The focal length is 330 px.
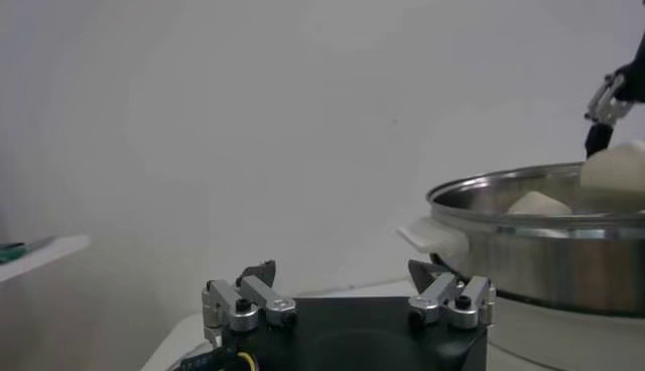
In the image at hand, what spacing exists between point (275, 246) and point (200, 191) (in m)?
0.185

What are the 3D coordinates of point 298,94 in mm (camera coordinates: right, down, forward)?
(-51, -178, 627)

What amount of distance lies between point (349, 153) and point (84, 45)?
527 mm

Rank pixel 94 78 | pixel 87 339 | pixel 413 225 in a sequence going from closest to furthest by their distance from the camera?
1. pixel 413 225
2. pixel 94 78
3. pixel 87 339

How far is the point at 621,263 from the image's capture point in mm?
219

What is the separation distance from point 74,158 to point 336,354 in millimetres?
706

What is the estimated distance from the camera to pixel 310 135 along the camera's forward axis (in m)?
0.639

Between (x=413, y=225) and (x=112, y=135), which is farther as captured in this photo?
(x=112, y=135)

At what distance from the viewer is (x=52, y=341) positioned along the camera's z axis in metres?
0.681

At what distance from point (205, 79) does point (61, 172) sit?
0.333 meters

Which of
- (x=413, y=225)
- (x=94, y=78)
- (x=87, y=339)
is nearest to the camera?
(x=413, y=225)

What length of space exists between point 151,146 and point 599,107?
27.41 inches

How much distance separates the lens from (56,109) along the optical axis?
0.613 m

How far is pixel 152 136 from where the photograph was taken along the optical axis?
0.628m

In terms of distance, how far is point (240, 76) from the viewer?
61.7cm

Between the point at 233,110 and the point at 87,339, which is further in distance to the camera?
the point at 87,339

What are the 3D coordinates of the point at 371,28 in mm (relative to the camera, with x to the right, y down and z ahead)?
(85, -299, 616)

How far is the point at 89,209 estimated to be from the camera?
2.114 ft

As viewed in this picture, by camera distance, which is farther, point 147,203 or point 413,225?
point 147,203

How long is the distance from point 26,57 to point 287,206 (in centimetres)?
54.6

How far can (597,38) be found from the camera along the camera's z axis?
638 mm

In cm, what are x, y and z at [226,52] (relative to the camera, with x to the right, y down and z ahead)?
(-18.4, -25.1, 61.0)

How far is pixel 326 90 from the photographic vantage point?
628 mm
